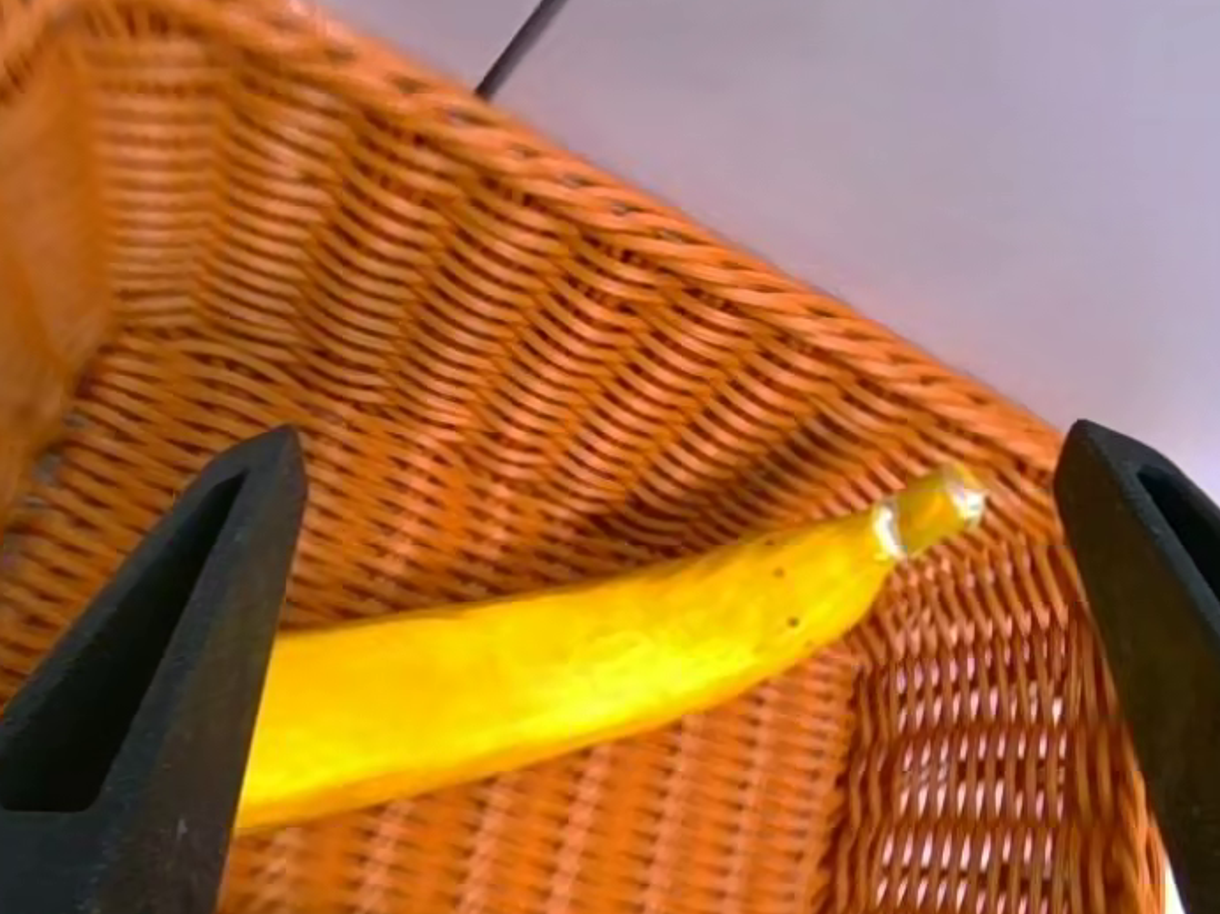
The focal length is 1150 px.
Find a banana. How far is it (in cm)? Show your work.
Pixel: (569, 669)
Endpoints: (592, 583), (631, 734)
Size in pixels = sqrt((631 - 592)^2 + (734 - 583)^2) = 156 px
Actual size ≈ 3.4 cm
Distance = focal length * actual size / size in pixels = 1150 * 3.4 / 156 = 25.1 cm
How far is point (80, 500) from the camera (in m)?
0.242
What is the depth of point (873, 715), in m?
0.321
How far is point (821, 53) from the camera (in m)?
0.216
